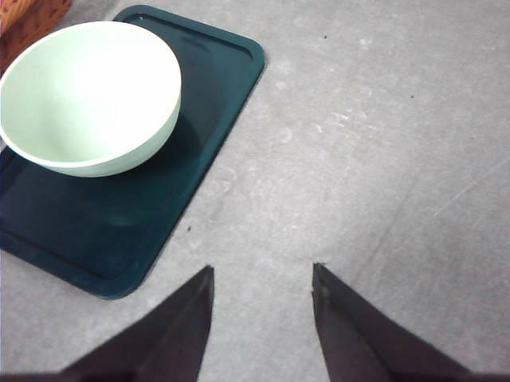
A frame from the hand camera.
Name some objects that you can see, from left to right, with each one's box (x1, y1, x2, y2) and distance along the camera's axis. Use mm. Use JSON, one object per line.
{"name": "light green bowl", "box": [0, 21, 181, 177], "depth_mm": 318}
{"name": "dark green tray", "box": [0, 6, 264, 298], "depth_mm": 280}
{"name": "brown wicker basket", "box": [0, 0, 71, 75], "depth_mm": 324}

